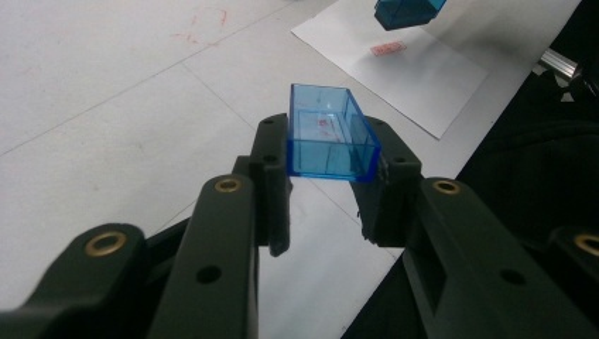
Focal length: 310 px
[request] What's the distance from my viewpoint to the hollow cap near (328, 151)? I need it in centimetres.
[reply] 8.9 centimeters
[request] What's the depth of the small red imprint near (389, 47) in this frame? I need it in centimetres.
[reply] 27.0 centimeters
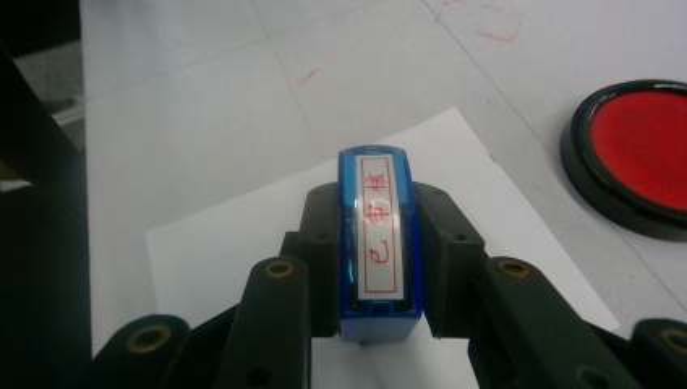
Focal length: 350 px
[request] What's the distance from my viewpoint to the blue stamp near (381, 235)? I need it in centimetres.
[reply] 8.3 centimeters
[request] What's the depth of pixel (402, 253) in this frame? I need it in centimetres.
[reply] 8.3 centimeters
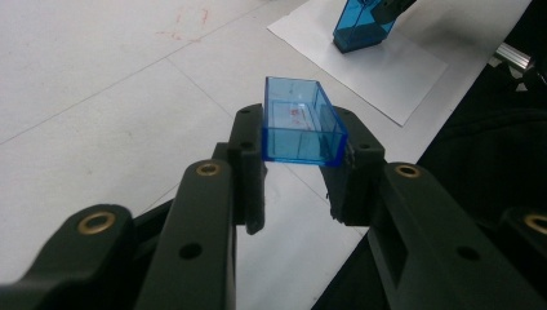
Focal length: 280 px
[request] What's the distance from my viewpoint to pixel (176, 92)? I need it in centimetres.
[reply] 20.9 centimeters
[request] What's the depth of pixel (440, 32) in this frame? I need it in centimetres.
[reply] 30.0 centimeters
